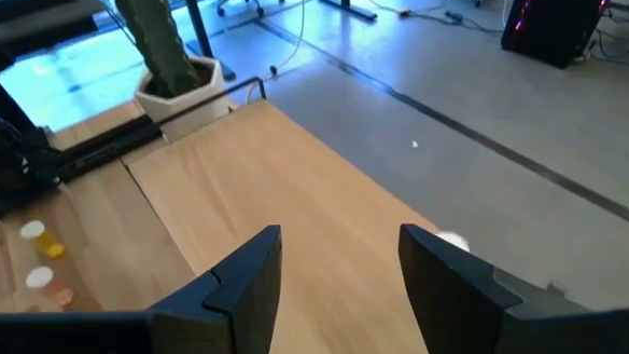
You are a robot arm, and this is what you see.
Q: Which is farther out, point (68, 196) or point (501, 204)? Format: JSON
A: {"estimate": "point (501, 204)"}
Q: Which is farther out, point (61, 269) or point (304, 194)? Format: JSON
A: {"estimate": "point (61, 269)"}
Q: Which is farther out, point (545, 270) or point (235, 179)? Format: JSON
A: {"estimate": "point (545, 270)"}
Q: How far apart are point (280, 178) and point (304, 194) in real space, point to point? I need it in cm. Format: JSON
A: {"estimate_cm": 4}
